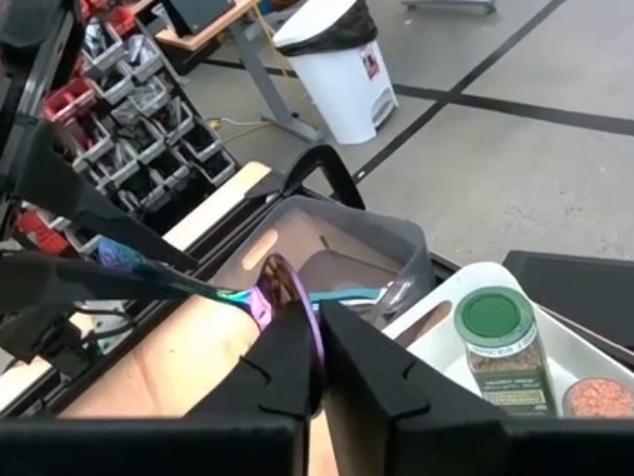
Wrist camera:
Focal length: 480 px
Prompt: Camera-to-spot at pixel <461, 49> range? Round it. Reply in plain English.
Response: 2.5 m, roughly.

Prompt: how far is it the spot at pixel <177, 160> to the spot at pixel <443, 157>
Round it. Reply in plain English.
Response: They're about 1.2 m apart.

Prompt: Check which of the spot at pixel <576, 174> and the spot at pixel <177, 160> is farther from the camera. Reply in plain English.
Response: The spot at pixel <177, 160> sits farther back.

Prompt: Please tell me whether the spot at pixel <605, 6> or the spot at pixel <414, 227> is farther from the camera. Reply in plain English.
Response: It would be the spot at pixel <605, 6>.

